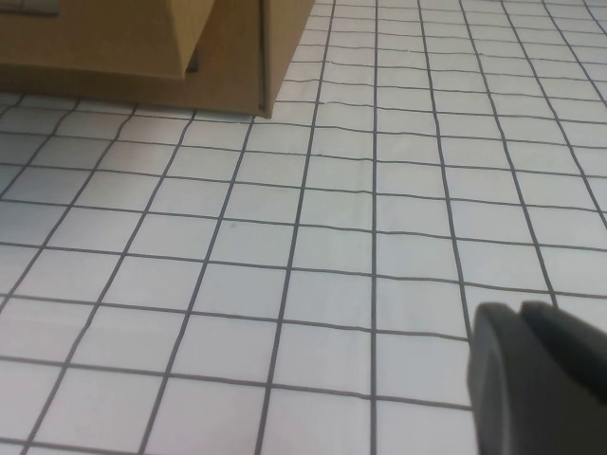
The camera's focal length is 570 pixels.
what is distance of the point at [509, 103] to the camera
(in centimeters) Roughly 48 centimeters.
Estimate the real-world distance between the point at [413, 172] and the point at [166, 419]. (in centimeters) Roughly 24 centimeters.
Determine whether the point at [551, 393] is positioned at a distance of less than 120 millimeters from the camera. Yes.
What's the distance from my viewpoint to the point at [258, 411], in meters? Roughly 0.25 meters.
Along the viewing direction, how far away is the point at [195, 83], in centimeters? Roughly 44 centimeters.
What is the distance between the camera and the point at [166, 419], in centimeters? Roughly 25 centimeters.
